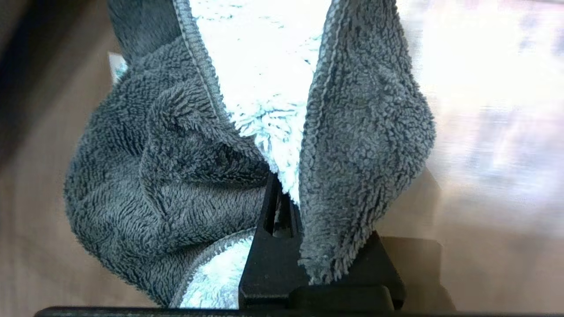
**Question:** What's the camera's distance to point column 2, row 193?
**Answer:** roughly 9.4 in

